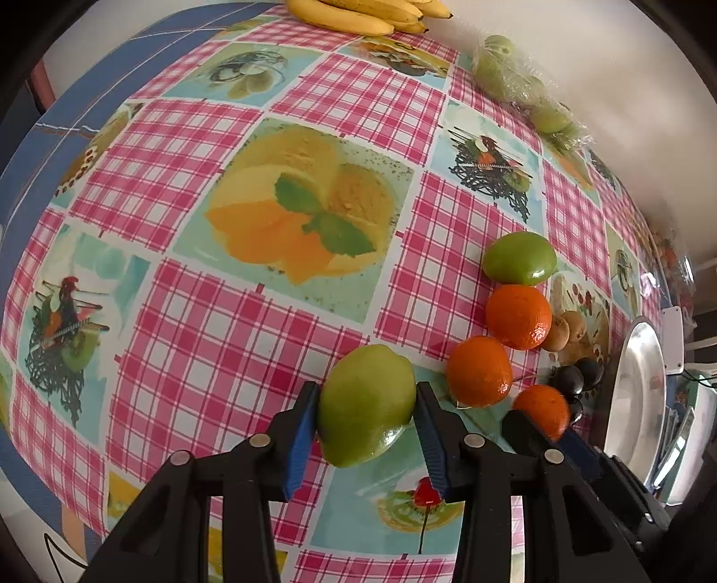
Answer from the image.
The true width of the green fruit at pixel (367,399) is 4 cm.
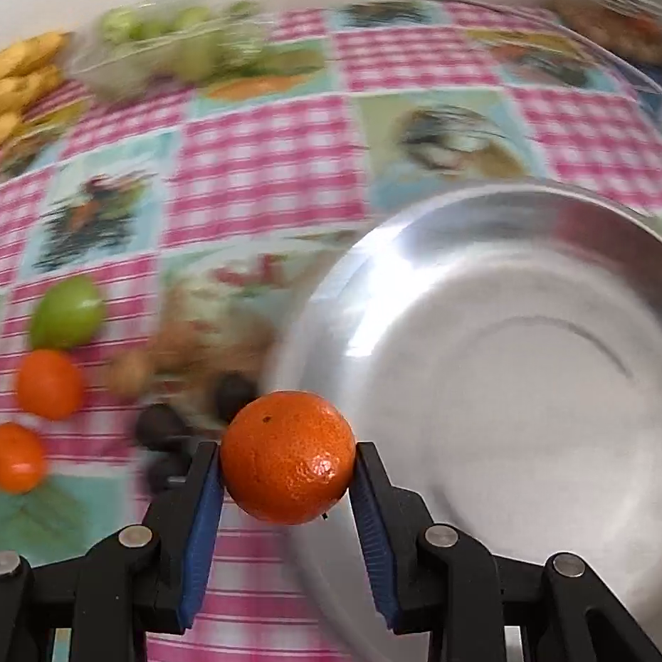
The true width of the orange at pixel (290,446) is 3 cm.
